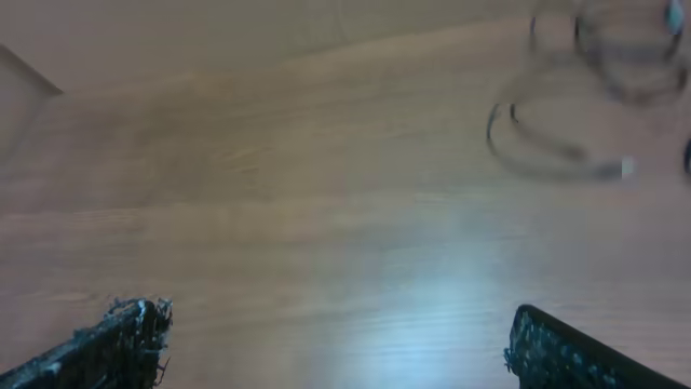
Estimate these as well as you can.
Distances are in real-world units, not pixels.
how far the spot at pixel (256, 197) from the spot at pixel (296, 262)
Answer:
15 cm
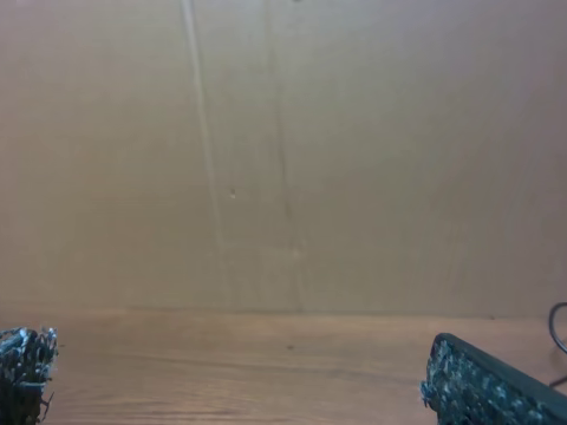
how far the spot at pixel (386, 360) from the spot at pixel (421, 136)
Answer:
33 cm
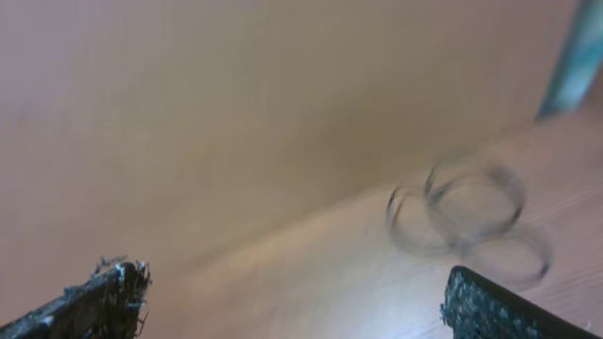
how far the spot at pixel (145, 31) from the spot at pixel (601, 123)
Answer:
73 cm
